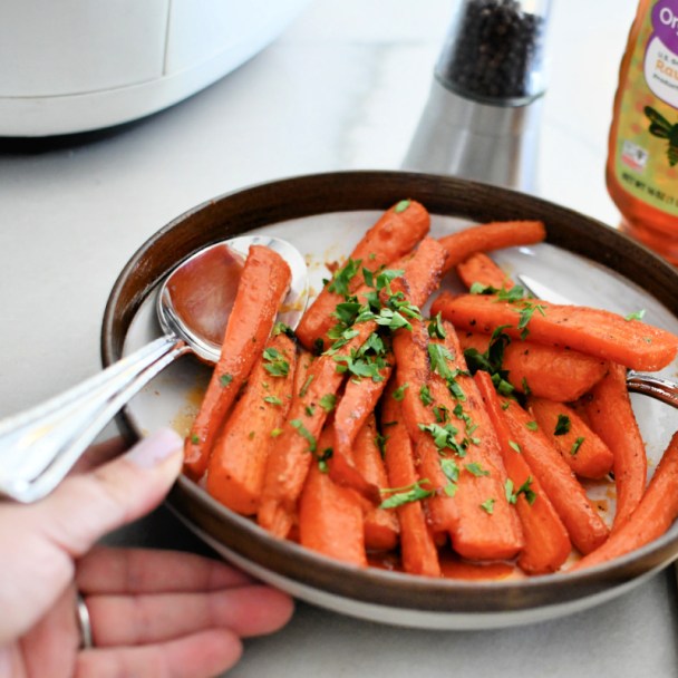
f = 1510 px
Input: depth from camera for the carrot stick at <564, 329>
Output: 52.5 cm
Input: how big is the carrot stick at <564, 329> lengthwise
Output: 8.7 cm
